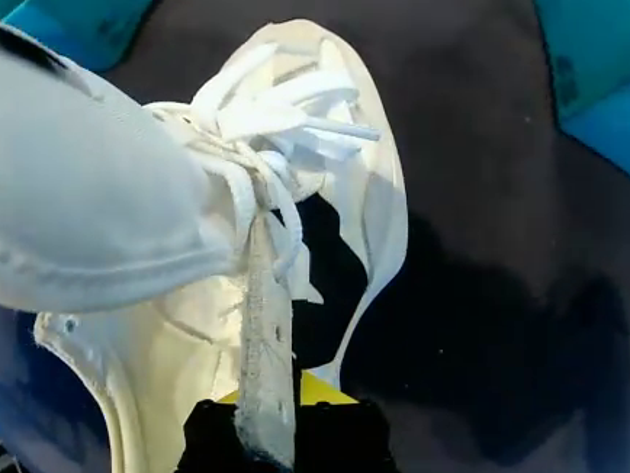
**Question:** What is the distance between the point at (382, 26) and the point at (382, 55), measured point to point in centimetres?
**Answer:** 3.4cm

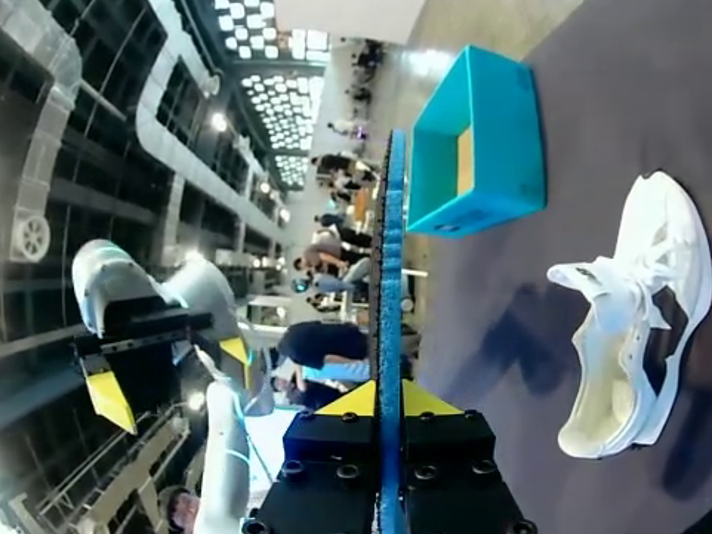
**Question:** What is the distance between the point at (135, 369) and the point at (404, 42), measured point to point in centimetres?
**Answer:** 642.8cm

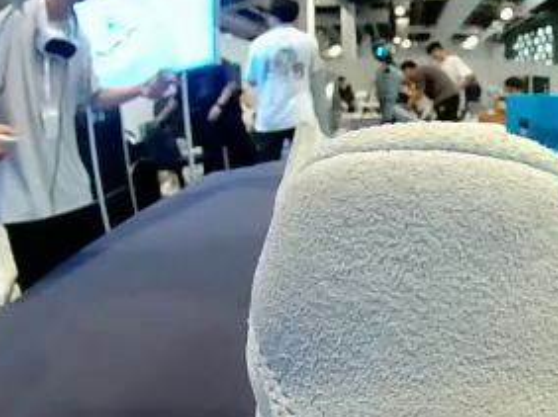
**Question:** What is the distance between the point at (406, 113) and the point at (485, 327), measured point to point in centimetres?
**Answer:** 361.4cm

